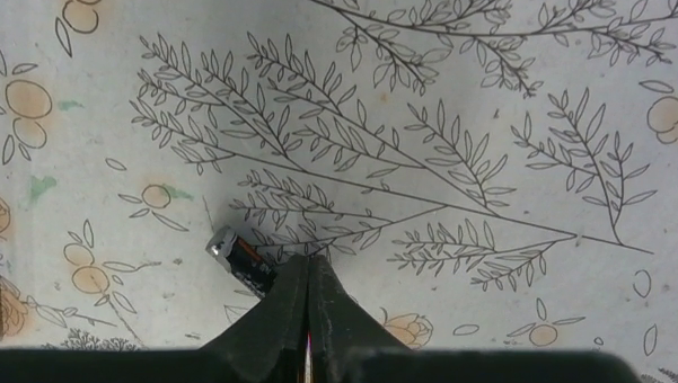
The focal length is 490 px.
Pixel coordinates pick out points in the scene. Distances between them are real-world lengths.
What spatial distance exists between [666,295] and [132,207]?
0.167 m

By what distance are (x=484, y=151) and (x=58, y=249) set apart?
0.439ft

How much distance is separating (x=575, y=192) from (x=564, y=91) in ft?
0.098

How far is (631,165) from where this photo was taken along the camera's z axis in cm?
13.7

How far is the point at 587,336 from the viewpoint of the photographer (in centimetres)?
16.3

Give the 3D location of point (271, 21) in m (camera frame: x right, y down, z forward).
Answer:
(-0.017, -0.042, 0.121)

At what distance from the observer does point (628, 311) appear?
0.521 feet

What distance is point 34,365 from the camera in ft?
0.104

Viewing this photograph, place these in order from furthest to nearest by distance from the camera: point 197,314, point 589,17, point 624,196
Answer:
point 197,314, point 624,196, point 589,17

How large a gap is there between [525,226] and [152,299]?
0.395ft

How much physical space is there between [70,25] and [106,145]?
0.033 m

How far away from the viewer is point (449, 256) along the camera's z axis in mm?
150

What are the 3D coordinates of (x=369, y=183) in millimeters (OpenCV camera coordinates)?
(8, -2, 140)

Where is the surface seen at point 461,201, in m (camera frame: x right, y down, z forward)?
(0.035, 0.003, 0.142)

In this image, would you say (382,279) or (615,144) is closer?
(615,144)

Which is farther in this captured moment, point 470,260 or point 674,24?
point 470,260

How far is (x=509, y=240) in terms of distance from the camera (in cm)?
14.8

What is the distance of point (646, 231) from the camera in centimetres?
14.6

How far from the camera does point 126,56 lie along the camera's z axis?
124 mm

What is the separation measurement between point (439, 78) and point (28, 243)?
0.135m

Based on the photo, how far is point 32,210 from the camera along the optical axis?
144mm

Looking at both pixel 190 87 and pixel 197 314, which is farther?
pixel 197 314

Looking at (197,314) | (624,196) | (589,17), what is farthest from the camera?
(197,314)
